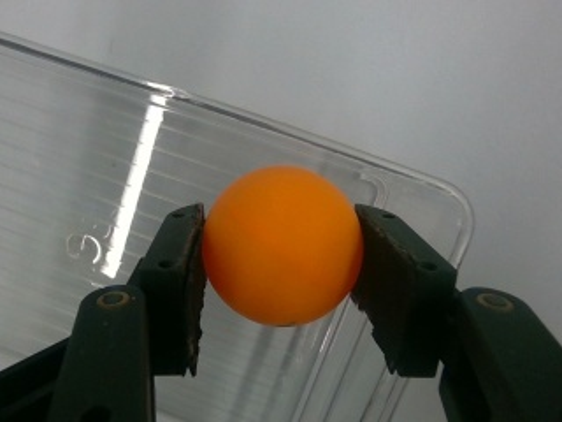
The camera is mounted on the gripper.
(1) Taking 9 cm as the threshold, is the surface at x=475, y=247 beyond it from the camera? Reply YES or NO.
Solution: YES
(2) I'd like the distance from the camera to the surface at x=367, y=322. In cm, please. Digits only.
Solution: 18.9
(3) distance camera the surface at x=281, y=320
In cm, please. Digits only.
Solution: 7.7
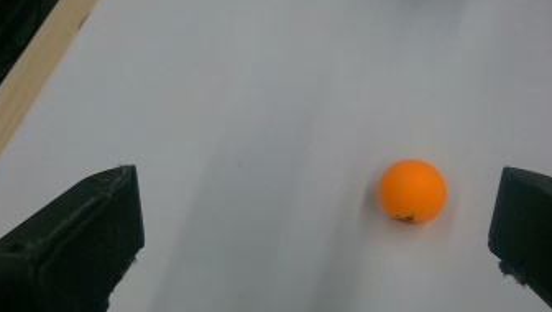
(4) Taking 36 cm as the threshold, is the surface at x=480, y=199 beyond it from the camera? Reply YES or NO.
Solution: NO
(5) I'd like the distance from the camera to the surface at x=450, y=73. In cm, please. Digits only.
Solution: 26.7
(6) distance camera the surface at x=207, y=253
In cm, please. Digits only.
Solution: 25.9
